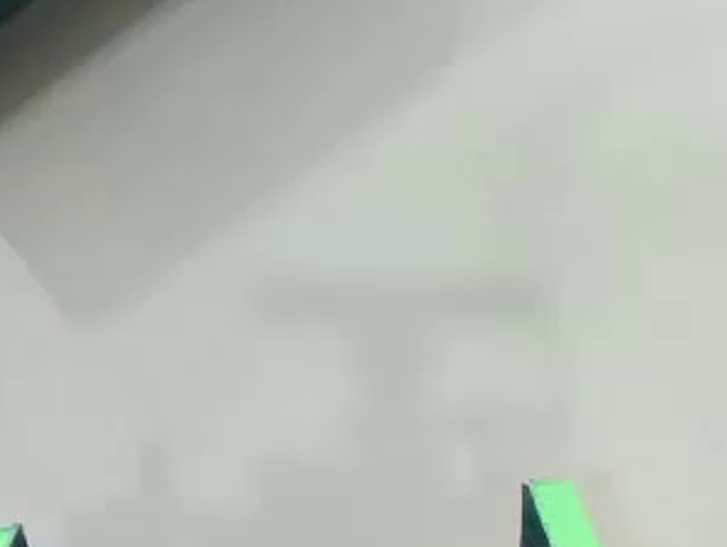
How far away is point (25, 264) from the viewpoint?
254mm

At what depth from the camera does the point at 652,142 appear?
250 millimetres

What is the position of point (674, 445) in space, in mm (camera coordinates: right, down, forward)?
(90, 48, 241)

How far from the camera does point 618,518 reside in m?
0.240

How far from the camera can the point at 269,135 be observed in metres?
0.255

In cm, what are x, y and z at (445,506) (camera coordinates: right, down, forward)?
(2.4, 6.5, 24.3)

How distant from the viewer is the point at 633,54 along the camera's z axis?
253mm

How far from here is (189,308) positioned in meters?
0.251

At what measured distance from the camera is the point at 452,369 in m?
0.246

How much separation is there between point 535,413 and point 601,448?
2.2cm

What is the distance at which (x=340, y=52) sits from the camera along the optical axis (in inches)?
10.09

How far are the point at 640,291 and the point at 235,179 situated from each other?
12.1 cm

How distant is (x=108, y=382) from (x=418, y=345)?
0.090m

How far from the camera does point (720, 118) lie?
0.249 meters

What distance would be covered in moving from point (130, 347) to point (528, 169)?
0.125m

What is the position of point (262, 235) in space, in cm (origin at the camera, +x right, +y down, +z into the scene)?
(-2.9, -1.1, 25.2)

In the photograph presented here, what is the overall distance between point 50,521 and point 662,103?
0.721ft

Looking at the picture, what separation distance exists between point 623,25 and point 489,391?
0.379 ft
